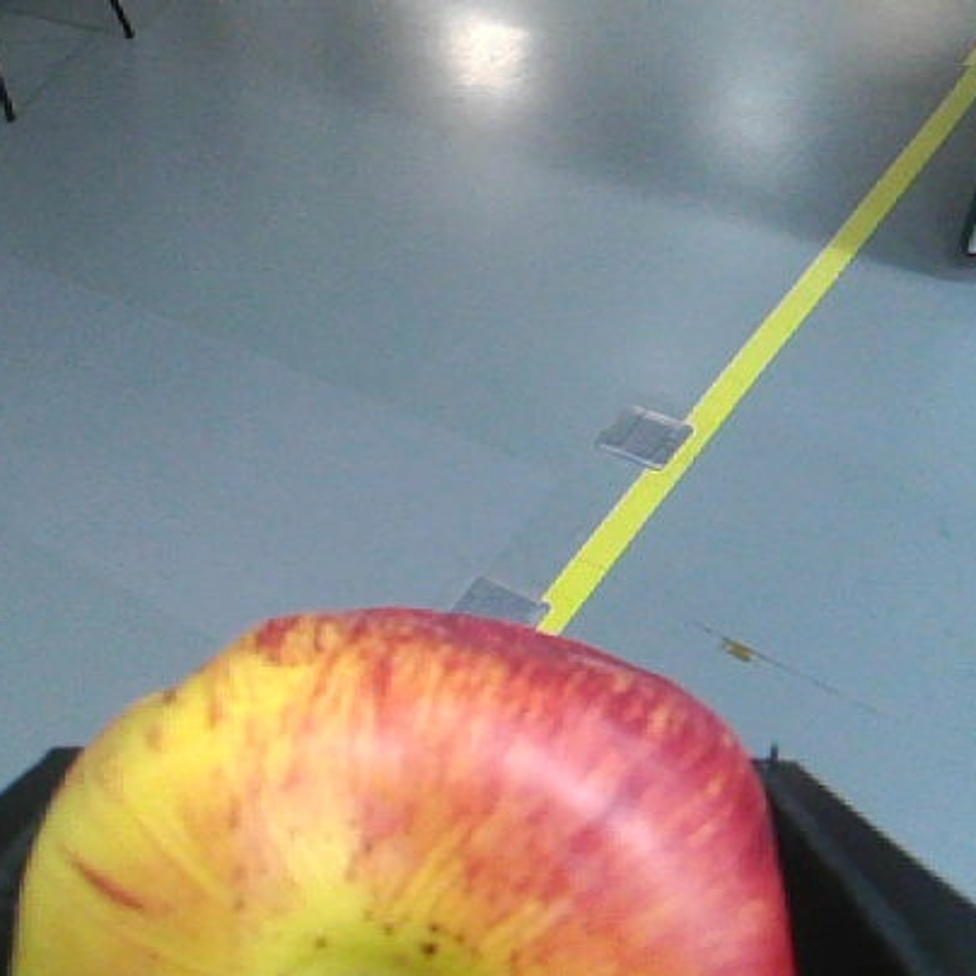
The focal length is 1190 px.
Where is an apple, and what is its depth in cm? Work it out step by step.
Pixel: (419, 882)
Edges: (22, 884), (781, 884)
Apparent size = 781 - 22 = 759 px
True size ~ 6.0 cm
Distance from the camera = focal length * true size / apparent size = 1190 * 6.0 / 759 = 9.4 cm
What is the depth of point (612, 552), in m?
1.736
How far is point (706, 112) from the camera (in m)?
2.619
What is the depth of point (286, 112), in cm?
275.8
